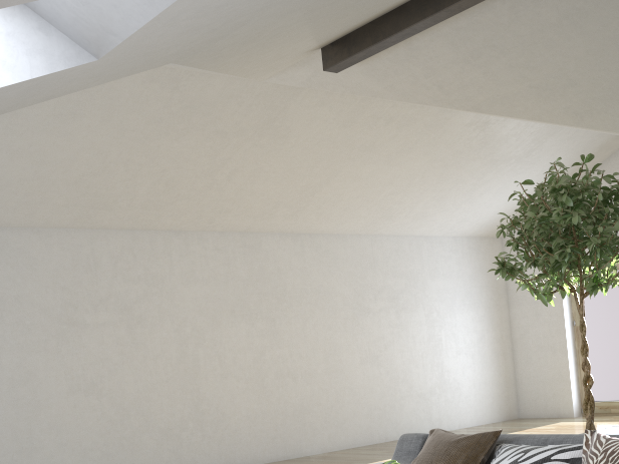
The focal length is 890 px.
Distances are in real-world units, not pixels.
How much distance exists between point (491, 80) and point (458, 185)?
4112 mm

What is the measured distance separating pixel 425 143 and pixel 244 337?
3043 millimetres

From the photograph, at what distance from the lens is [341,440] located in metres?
11.1

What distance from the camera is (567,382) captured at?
12.6 meters

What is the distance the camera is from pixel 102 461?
907 centimetres

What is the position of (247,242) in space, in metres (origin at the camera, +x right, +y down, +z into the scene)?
(-0.74, 0.13, 10.72)

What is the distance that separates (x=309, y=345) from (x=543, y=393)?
4078 mm

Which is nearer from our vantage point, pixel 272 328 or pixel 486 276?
pixel 272 328

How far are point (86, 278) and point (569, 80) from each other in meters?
5.13

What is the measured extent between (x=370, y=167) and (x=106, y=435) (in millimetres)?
4181

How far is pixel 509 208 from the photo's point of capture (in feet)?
41.9

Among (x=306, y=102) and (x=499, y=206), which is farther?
(x=499, y=206)

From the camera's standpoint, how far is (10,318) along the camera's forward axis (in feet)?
28.8

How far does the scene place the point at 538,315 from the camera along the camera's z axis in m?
13.1

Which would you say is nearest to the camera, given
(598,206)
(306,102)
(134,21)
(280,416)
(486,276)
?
(134,21)

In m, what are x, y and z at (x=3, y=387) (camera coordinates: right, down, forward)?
(-2.99, 1.51, 8.60)

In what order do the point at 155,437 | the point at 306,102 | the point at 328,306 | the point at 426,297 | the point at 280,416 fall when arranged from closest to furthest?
the point at 306,102 < the point at 155,437 < the point at 280,416 < the point at 328,306 < the point at 426,297

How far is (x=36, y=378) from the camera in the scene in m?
8.82

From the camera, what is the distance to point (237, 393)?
1024 cm

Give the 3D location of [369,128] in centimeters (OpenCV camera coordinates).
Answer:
(63, -106, 959)

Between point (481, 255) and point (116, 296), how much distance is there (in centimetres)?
597

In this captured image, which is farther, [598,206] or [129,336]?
[129,336]

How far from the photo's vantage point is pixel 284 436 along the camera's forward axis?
10.5m
